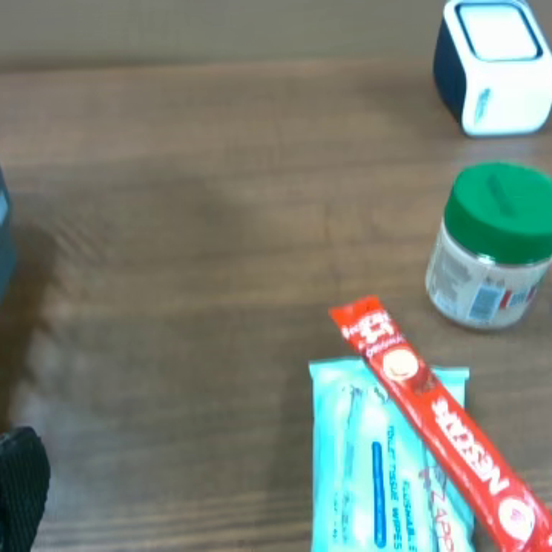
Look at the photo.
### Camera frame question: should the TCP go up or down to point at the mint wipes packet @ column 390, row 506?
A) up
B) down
B

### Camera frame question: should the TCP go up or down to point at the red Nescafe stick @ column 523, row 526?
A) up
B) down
B

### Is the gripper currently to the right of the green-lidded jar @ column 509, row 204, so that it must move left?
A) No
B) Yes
A

